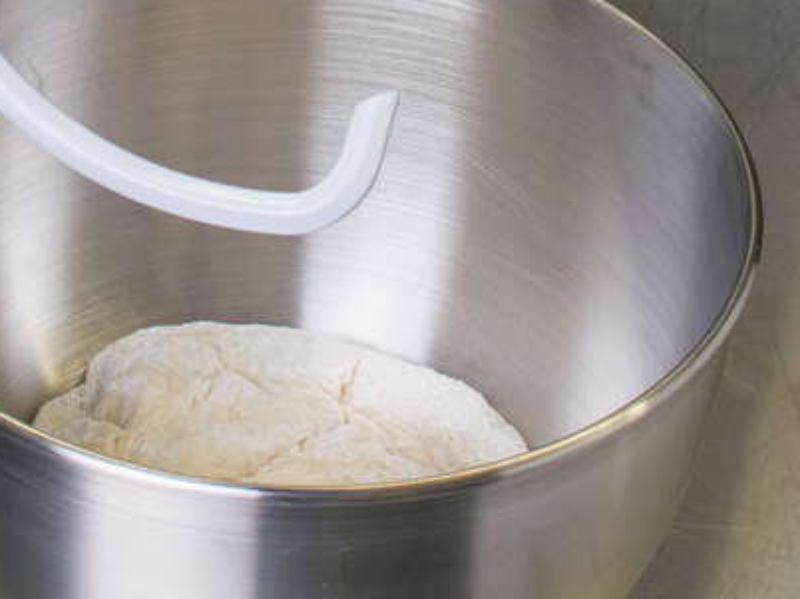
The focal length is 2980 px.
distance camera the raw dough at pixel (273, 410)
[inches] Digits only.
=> 33.4
